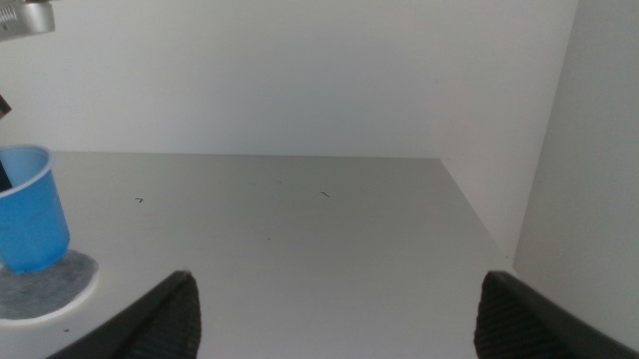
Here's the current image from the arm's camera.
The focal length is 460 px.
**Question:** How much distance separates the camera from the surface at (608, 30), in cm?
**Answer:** 53.0

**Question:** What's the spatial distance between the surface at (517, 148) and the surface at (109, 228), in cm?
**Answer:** 55.5

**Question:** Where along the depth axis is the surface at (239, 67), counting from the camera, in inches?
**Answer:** 24.3

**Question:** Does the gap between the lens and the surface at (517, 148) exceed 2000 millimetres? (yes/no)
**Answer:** no

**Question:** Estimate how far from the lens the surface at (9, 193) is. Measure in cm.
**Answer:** 32.5

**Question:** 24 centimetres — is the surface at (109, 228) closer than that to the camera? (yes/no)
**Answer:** no

